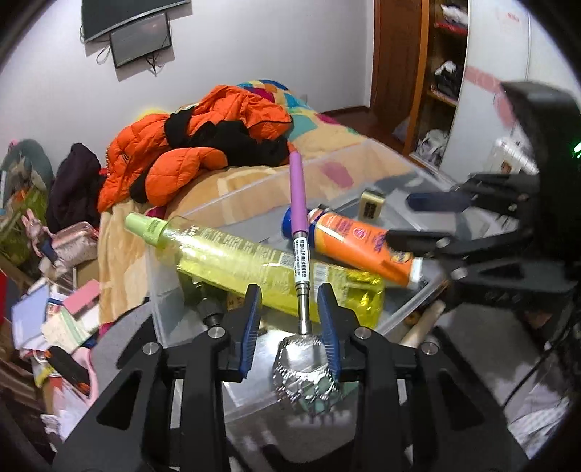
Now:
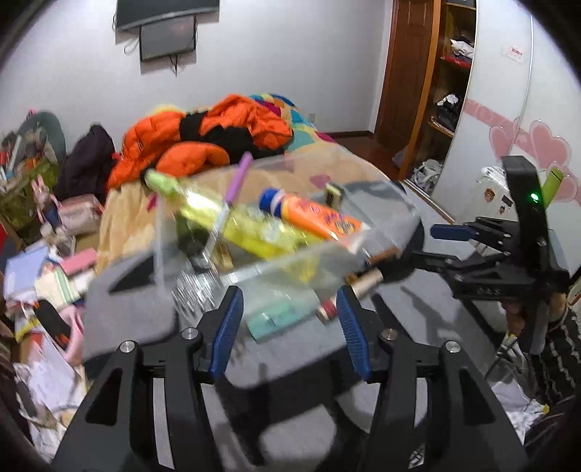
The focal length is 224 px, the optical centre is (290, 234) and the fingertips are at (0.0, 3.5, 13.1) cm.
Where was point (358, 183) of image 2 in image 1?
[389, 180]
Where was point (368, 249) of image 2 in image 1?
[426, 276]
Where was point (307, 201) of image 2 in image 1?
[346, 222]
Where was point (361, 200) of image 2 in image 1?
[398, 202]
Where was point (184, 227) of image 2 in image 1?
[188, 280]
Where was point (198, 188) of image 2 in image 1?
[196, 228]
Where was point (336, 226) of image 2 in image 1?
[389, 252]
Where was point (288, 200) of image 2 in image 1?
[321, 222]
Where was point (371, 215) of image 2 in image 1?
[413, 220]
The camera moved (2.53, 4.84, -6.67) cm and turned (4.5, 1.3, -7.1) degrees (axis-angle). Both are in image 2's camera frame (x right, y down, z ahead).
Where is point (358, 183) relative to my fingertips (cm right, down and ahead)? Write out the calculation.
In image 1: (389, 180)
Lens distortion: too large to triangulate
Depth ≈ 29.0 cm
Right of the camera ≈ 9.2 cm
Down from the camera ≈ -6.9 cm
Offset = (right, down, depth) - fingertips = (9.2, -6.9, 29.0) - (0.0, 3.5, 13.1) = (9.2, -10.4, 15.9) cm
Would the fingertips close on that exact spot? no
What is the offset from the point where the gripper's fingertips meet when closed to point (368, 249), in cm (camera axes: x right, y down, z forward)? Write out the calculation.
In image 1: (426, 276)
Lens distortion: too large to triangulate
Depth ≈ 20.7 cm
Right of the camera ≈ 7.5 cm
Down from the camera ≈ 1.5 cm
Offset = (right, down, depth) - fingertips = (7.5, 1.5, 20.7) - (0.0, 3.5, 13.1) = (7.5, -2.0, 7.6) cm
Would the fingertips close on that exact spot? no
